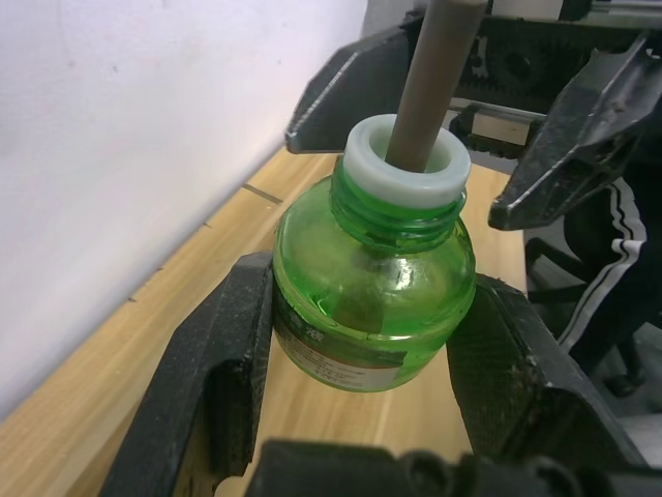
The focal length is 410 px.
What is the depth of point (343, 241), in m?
0.073
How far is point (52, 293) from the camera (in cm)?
25.3
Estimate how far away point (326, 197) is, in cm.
7.7
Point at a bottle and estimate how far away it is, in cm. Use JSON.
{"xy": [375, 263], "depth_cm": 7.2}
